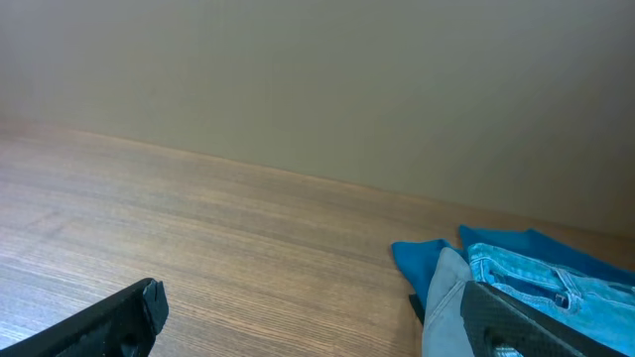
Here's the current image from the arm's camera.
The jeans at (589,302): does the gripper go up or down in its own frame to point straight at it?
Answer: You'd move down.
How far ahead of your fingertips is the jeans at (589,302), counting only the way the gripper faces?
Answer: Something like 186 mm.
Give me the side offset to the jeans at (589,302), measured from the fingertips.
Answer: Looks like 295 mm right.
